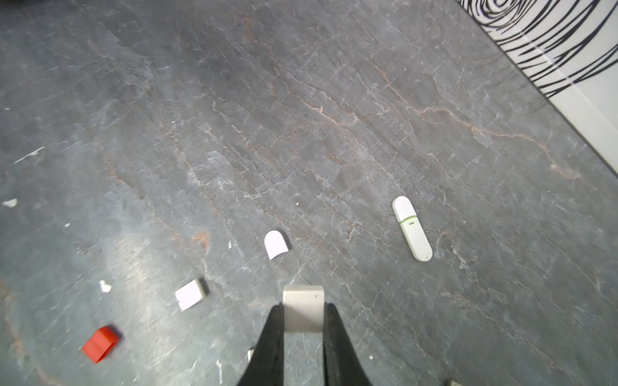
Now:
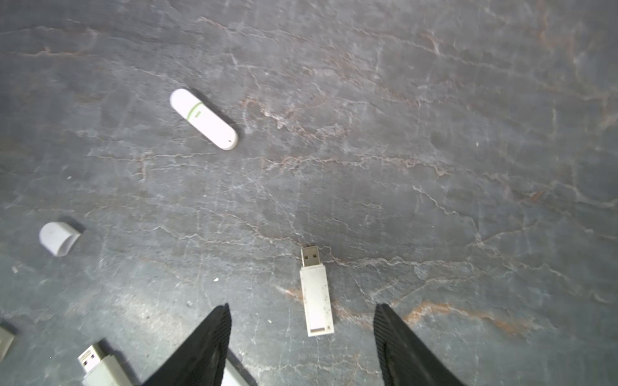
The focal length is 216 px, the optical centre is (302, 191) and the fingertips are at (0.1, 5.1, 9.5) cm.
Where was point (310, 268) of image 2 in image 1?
out of view
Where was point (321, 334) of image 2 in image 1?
out of view
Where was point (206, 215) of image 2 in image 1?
[383, 300]
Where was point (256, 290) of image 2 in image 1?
out of view
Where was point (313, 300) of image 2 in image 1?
out of view
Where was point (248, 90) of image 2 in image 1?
[447, 225]
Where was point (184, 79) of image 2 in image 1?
[404, 187]
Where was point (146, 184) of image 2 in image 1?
[349, 245]
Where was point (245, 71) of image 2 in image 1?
[449, 210]
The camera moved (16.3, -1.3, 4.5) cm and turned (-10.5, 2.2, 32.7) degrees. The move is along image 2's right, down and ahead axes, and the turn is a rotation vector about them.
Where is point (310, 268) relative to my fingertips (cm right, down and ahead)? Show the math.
In image 1: out of view, so can't triangulate
Depth by eye ≈ 14.9 cm
Right of the camera ≈ 0.6 cm
Down from the camera ≈ 4.9 cm
Offset = (right, down, depth) − fingertips = (0.6, 4.9, 14.9) − (0.1, 5.1, 9.5) = (0.5, -0.2, 5.4) cm
Between the fingers? no
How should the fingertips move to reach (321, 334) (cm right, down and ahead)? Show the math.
In image 1: out of view, so can't triangulate
Depth by eye ≈ 14.3 cm
Right of the camera ≈ 1.3 cm
Down from the camera ≈ 8.8 cm
Offset = (right, down, depth) − fingertips = (1.3, 8.8, 14.3) − (0.1, 5.1, 9.5) = (1.2, 3.7, 4.8) cm
Between the fingers? no
